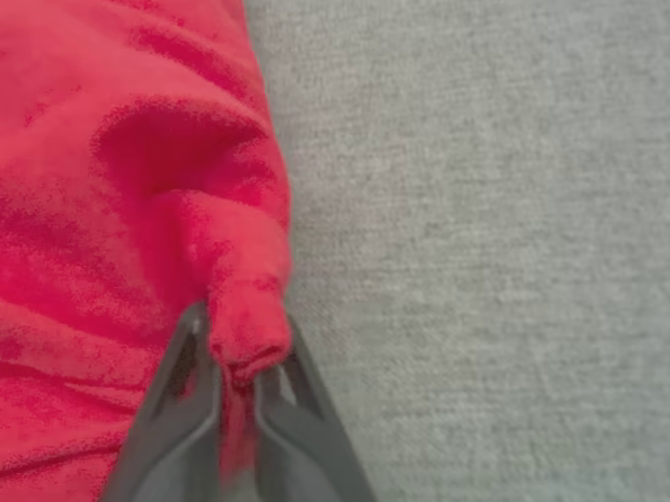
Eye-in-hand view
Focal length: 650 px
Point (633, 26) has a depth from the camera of 164 mm.
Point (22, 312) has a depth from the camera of 106 mm.
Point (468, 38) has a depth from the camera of 166 mm.
